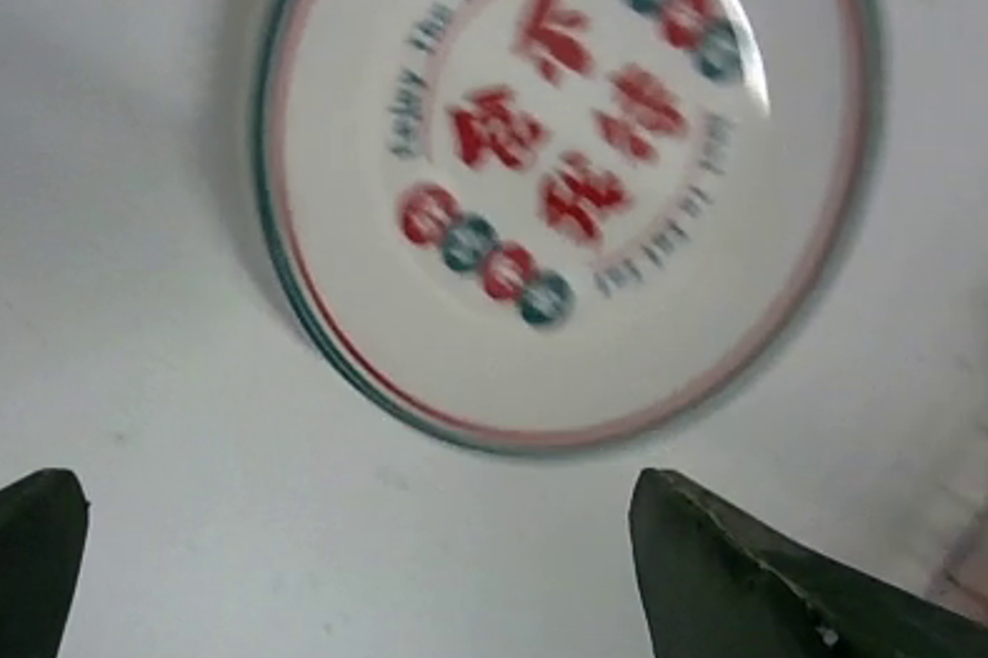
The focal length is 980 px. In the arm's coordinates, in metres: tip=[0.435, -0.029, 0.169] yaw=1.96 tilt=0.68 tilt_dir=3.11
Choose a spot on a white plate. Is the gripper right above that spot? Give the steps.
White plate: at (569, 88)
Going straight down, the gripper lands at: (208, 308)
Error right in the picture ≈ 0.108 m
Error up in the picture ≈ 0.063 m
Picture right, in the arm's axes = (cos(yaw), sin(yaw)) = (cos(1.96), sin(1.96)) = (-0.379, 0.925)
Picture up, in the arm's axes = (-sin(yaw), cos(yaw)) = (-0.925, -0.379)
Move = error right * picture right + error up * picture up = 0.108 * (-0.379, 0.925) + 0.063 * (-0.925, -0.379) = (-0.099, 0.076) m
New position = tip + move = (0.435, -0.029) + (-0.099, 0.076) = (0.336, 0.047) m
Length of the move = sqrt((-0.099)^2 + 0.076^2) = 0.125 m
Lined up (within 0.02 m)? 0.125 >= 0.02, so no
